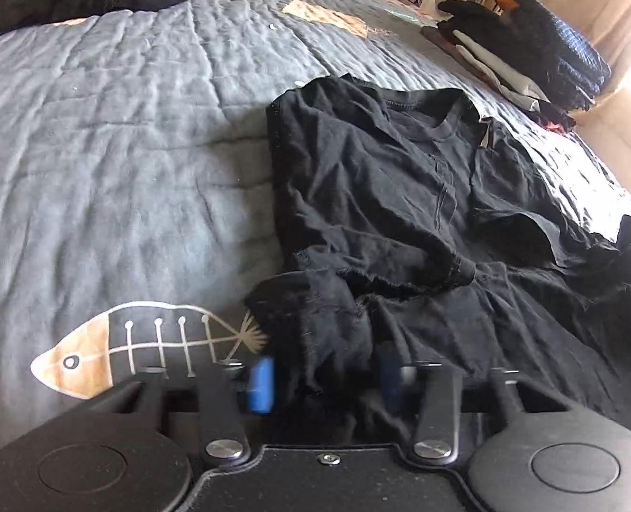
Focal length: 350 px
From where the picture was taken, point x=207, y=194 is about 24.5 cm away.
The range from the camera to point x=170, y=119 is 28.1 cm.
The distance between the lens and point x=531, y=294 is 26.3 cm.
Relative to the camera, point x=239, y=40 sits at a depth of 43.7 cm.
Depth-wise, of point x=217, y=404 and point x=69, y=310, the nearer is point x=217, y=404.
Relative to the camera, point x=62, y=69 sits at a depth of 28.6 cm.
